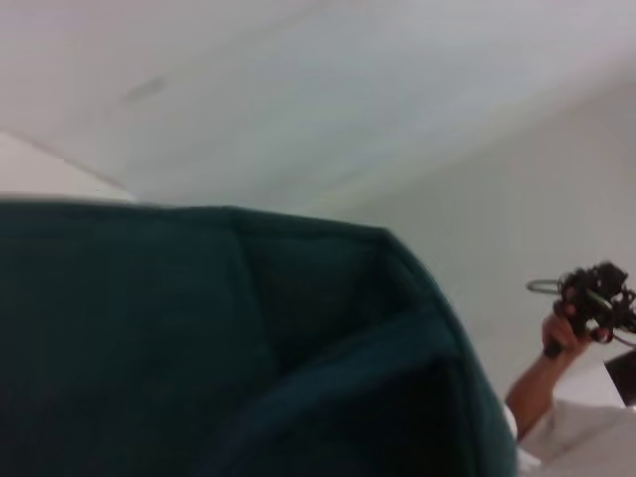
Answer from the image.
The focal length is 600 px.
Q: Camera-to-point (191, 24) range? A rough figure will do.
A: The z-distance from the camera to point (191, 24) is 525 mm.
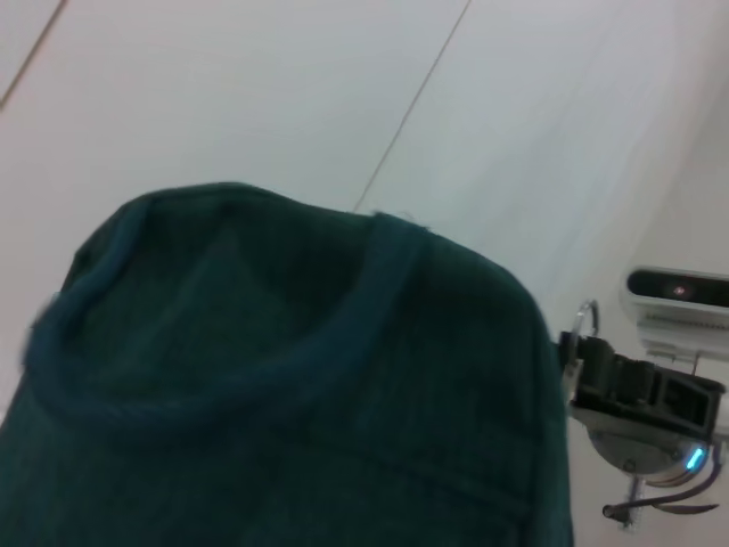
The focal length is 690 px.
Q: Camera-to-point (633, 34) range? A rough figure will do.
A: The z-distance from the camera to point (633, 34) is 1134 mm.
